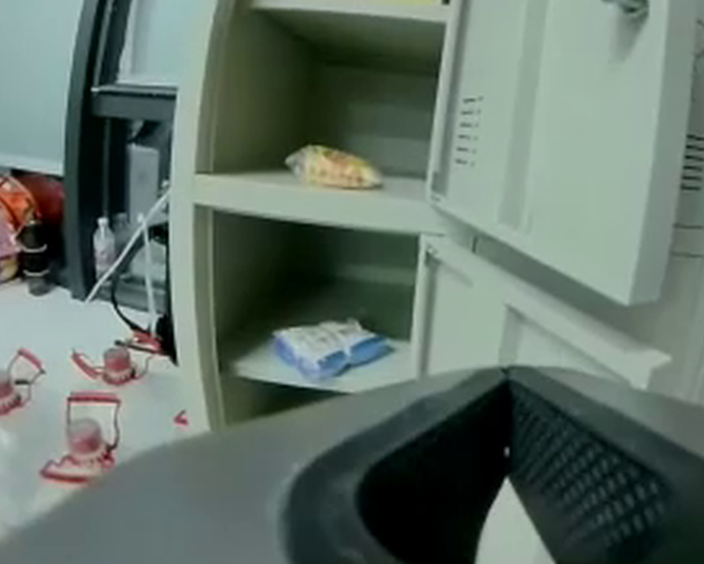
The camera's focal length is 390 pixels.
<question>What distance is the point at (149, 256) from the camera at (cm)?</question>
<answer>93 centimetres, roughly.</answer>
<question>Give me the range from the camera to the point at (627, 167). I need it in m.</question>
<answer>Around 0.13 metres.</answer>
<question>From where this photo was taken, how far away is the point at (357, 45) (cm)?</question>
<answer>53 centimetres.</answer>
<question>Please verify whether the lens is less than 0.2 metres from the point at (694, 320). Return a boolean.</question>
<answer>False</answer>
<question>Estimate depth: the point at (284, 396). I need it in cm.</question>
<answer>Around 74 centimetres.</answer>
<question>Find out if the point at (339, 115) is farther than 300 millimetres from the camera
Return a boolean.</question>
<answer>True</answer>
